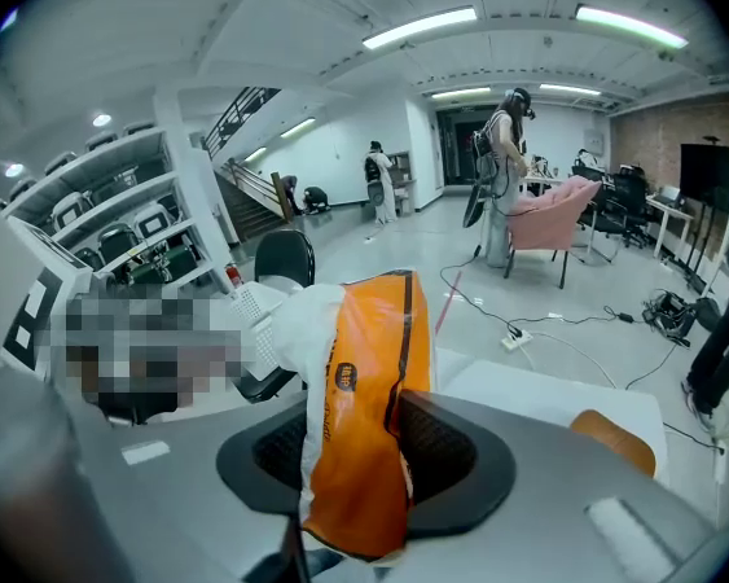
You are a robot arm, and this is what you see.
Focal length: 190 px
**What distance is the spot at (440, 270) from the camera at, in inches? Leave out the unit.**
70.2

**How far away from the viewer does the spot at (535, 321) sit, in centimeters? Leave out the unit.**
100.7

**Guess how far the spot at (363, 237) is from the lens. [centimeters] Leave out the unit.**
305.4

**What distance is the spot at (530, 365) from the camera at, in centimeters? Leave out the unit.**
79.5

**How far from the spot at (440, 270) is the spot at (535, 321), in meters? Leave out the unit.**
0.945

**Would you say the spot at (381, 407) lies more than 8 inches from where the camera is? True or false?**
false

